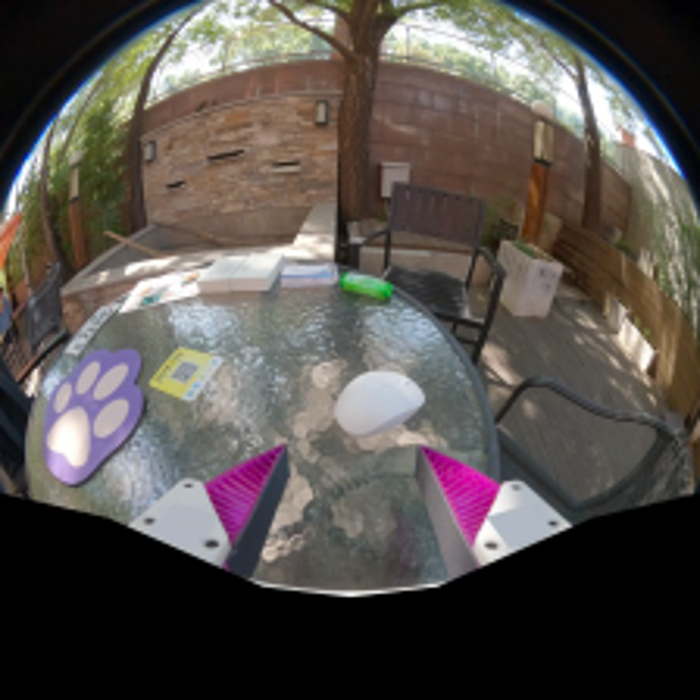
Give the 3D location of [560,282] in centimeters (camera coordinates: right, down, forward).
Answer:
(287.4, -90.4, 280.5)

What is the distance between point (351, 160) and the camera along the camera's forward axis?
236.0 centimetres

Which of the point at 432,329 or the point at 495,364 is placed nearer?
the point at 432,329

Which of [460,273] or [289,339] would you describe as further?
[460,273]

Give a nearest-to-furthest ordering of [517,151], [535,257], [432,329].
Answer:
[432,329] < [535,257] < [517,151]

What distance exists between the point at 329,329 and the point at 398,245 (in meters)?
2.018

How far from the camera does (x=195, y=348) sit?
346 millimetres

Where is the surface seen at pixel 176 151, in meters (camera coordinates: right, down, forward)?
(-2.088, -2.374, 2.049)

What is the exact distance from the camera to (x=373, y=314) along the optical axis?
1.406ft

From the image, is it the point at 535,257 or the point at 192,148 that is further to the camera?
the point at 192,148

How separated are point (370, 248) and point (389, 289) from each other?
72.16 inches

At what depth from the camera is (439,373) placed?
1.090 feet

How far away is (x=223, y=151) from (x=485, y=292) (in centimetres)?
318.3

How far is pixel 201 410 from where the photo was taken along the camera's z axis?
0.874 ft

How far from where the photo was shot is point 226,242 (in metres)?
2.839

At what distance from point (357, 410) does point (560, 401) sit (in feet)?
5.306

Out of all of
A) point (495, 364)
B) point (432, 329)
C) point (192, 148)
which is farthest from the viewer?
point (192, 148)

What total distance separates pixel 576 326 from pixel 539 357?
1013 mm

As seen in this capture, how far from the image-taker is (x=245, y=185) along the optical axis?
8.344 ft

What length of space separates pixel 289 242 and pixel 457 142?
2.445 metres

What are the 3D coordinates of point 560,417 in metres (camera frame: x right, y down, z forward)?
(1.187, 0.384, 1.155)

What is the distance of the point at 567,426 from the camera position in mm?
1103

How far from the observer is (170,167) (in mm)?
2170
